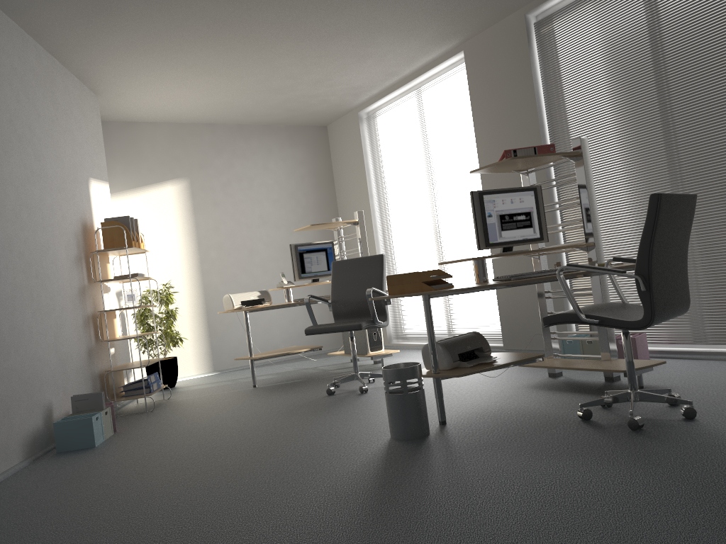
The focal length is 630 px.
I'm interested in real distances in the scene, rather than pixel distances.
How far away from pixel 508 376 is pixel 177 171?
4654mm

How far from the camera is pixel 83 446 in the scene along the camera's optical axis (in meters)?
4.05

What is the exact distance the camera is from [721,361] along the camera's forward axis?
13.7ft

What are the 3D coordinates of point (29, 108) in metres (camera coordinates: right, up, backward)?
(-2.41, 1.19, -4.54)

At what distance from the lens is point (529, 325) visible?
5691 millimetres

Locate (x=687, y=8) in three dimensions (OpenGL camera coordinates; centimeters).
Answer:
(220, 179, -426)

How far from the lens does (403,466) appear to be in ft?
9.06

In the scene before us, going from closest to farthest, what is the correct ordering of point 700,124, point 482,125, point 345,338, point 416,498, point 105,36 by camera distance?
1. point 416,498
2. point 700,124
3. point 105,36
4. point 482,125
5. point 345,338

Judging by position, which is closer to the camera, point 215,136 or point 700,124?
point 700,124

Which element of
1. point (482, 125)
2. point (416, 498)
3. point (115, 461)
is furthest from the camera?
point (482, 125)

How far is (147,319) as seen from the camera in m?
6.51

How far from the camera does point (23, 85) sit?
450cm

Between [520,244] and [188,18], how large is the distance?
3006 millimetres

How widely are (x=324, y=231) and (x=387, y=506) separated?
617 cm

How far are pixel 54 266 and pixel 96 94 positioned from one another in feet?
7.49

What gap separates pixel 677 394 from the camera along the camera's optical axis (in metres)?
3.20

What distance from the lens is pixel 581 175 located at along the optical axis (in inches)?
158

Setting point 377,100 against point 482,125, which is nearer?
point 482,125

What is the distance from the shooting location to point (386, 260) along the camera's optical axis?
307 inches

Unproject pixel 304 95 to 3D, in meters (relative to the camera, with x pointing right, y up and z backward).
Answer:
(-0.65, 1.97, -7.00)

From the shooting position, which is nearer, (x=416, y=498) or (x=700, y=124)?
(x=416, y=498)

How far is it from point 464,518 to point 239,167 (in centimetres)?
633

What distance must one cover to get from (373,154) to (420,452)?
209 inches
